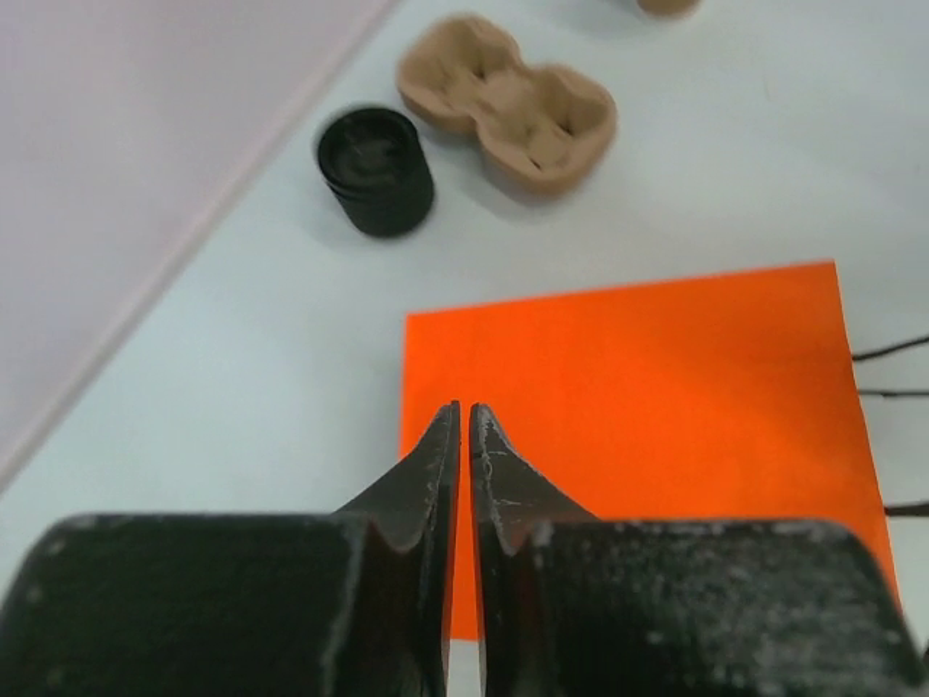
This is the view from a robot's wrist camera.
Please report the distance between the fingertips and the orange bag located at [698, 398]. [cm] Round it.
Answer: ~24 cm
